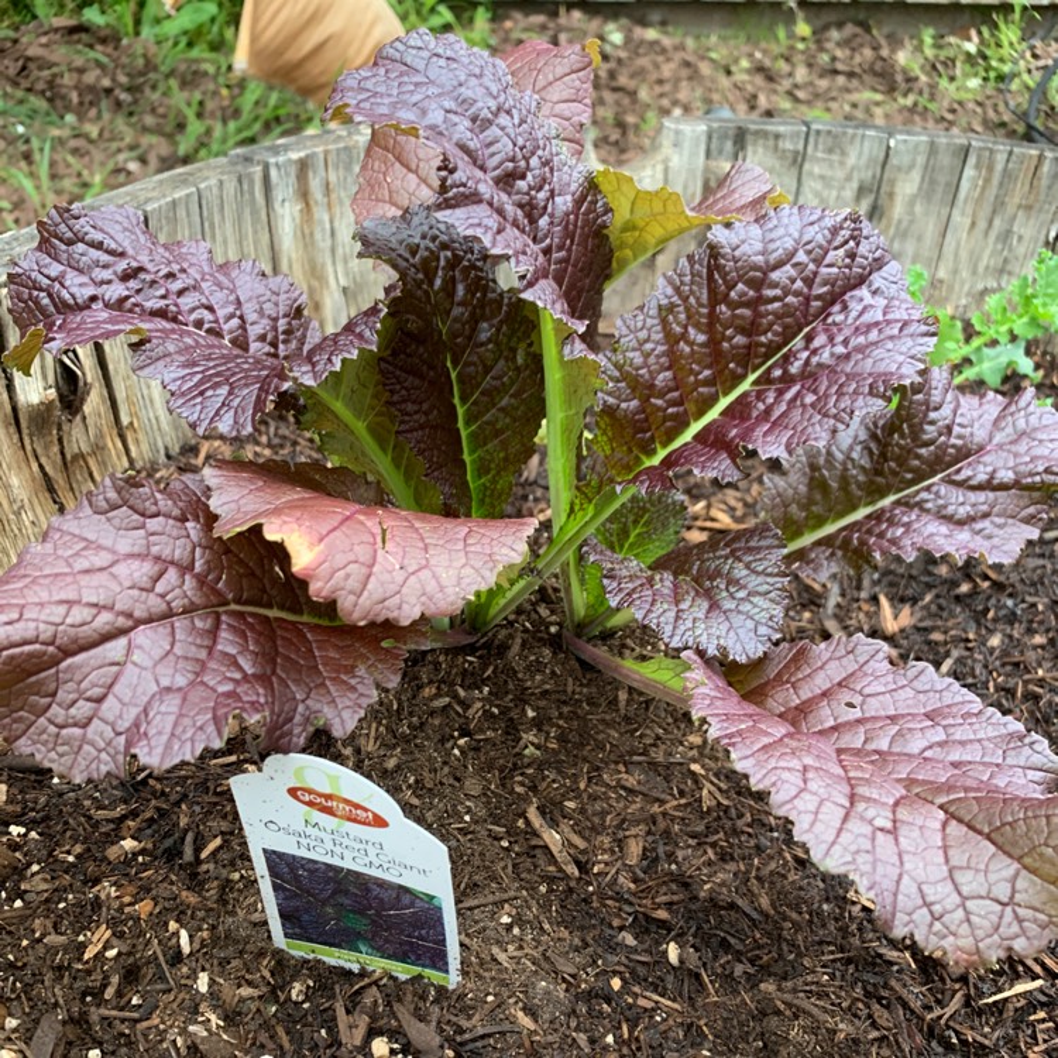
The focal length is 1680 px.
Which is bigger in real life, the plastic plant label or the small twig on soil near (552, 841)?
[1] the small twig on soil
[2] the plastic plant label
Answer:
[2] the plastic plant label
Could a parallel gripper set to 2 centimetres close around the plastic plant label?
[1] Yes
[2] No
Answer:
[2] No
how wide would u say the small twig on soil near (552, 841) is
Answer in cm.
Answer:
0.5 centimetres
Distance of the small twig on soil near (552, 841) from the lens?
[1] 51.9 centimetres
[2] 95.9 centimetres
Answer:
[1] 51.9 centimetres
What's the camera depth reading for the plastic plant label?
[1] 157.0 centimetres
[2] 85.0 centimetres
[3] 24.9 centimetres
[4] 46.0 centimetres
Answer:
[4] 46.0 centimetres
